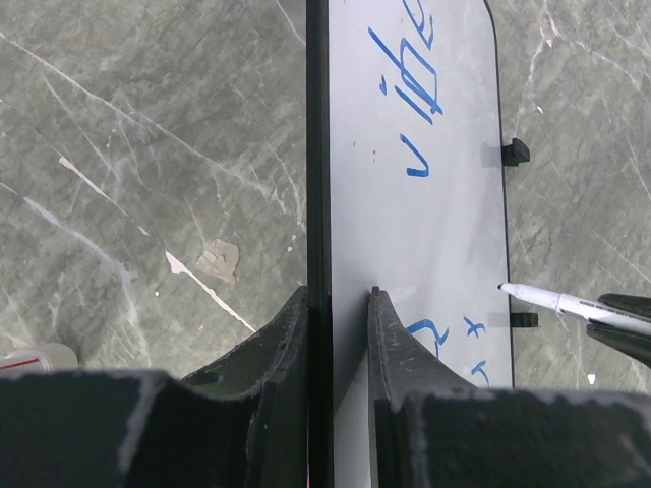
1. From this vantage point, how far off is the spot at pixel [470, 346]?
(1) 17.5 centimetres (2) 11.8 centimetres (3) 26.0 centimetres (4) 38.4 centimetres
(3)
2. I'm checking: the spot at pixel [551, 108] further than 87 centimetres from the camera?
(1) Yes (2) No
(2)
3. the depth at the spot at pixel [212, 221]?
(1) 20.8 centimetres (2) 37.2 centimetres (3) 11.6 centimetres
(2)
